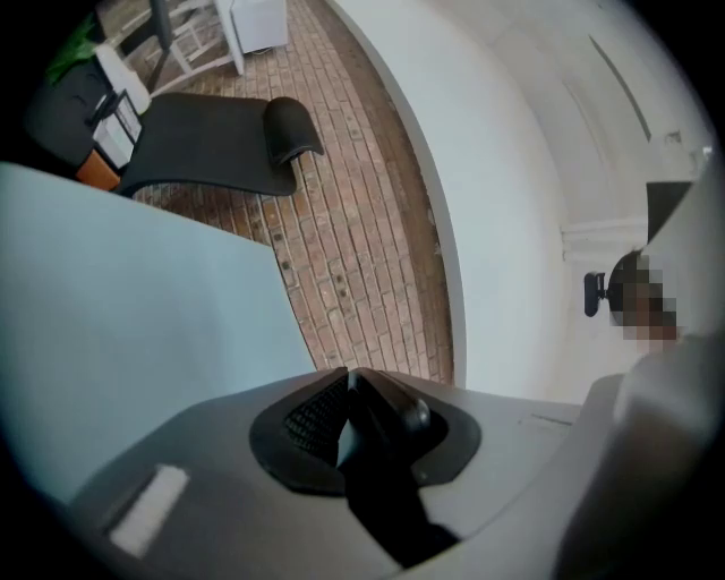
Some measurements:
In this photo, of the point at <377, 274> and the point at <227, 323>, the more distant one is the point at <377, 274>.
Judging by eye, the point at <442, 145> is 21.2 in from the camera.
The 3D distance between the point at <442, 145> and the point at <377, 274> comes to 23.8 in.
The camera is separated from the point at <428, 211> by 28.0 in.
As the crow flies, the point at <253, 309> to the point at <432, 367> is 35.0 in.
Of the point at <253, 309> and the point at <432, 367>, the one with the larger depth is the point at <432, 367>.
